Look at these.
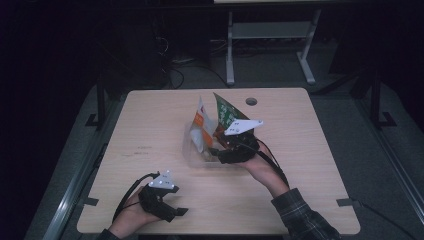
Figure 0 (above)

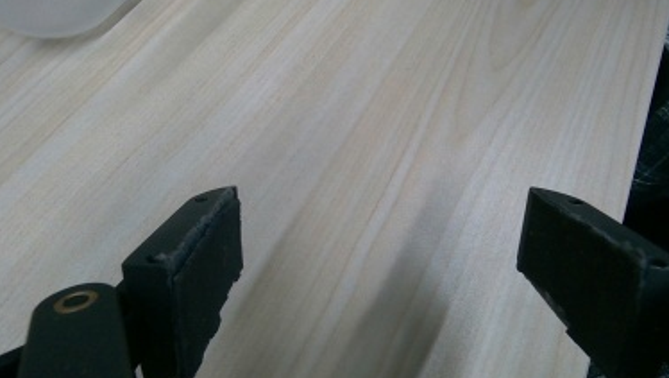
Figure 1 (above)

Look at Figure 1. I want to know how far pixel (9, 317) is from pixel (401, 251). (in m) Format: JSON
{"result_m": 0.116}
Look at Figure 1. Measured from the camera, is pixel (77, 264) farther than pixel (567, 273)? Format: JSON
{"result": true}
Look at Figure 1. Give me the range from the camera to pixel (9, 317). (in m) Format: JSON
{"result_m": 0.110}
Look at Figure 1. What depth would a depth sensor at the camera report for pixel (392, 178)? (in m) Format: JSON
{"result_m": 0.139}
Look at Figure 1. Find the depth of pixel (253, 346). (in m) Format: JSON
{"result_m": 0.115}
